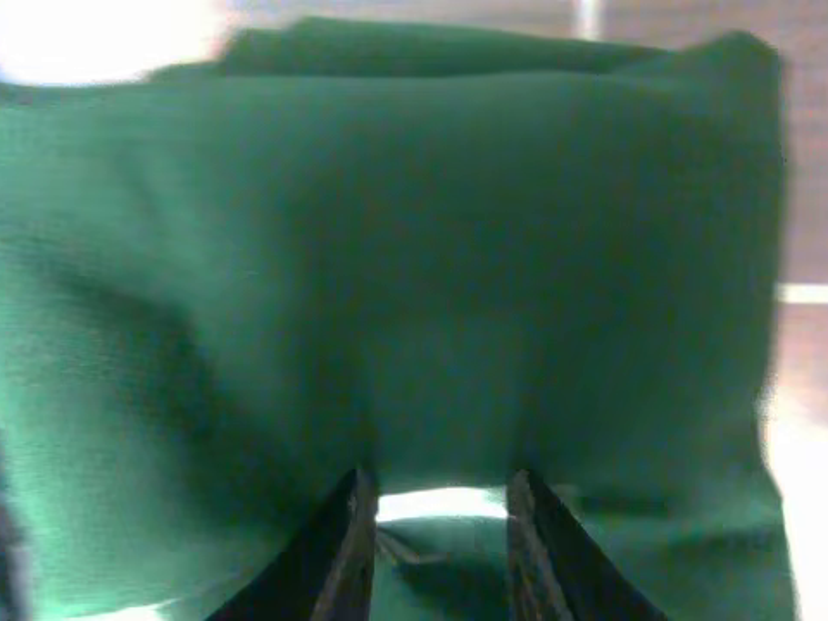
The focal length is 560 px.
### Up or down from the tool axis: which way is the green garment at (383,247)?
up

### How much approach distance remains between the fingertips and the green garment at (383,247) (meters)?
0.033 meters

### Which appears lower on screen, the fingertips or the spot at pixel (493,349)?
the fingertips

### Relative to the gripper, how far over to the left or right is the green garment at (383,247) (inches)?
left: 0.4 inches

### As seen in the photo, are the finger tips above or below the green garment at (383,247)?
below

